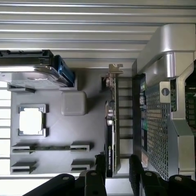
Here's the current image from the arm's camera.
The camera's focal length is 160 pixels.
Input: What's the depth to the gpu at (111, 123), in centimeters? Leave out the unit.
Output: 25.1
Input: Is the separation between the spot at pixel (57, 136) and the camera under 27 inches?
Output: Yes
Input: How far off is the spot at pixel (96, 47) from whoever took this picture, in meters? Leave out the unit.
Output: 0.342
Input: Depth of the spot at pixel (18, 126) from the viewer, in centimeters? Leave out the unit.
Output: 32.3
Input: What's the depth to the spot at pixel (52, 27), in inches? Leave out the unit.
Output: 13.8
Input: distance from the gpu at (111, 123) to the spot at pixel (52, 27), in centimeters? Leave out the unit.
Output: 24.5
